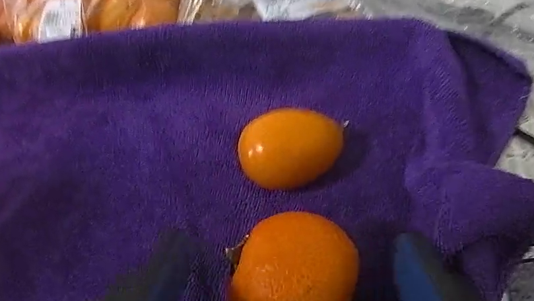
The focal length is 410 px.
Leaving out the nearer of the tangerine located at <293, 280> and the oval kumquat to the camera, is the oval kumquat the one left?
yes
If you swept your eyes up from the bottom edge of the picture, which of the tangerine located at <293, 280> or the oval kumquat would you come to first?
the tangerine
